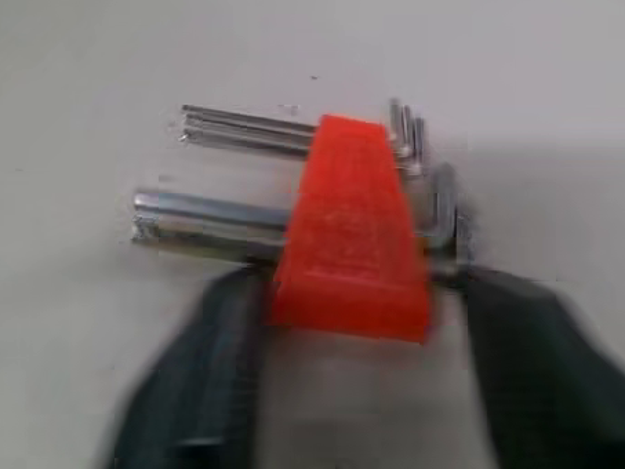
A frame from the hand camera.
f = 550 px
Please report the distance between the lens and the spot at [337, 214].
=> 10.4cm
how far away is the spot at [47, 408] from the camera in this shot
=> 8.3cm
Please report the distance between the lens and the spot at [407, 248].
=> 10.1cm
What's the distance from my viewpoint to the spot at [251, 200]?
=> 10.7cm
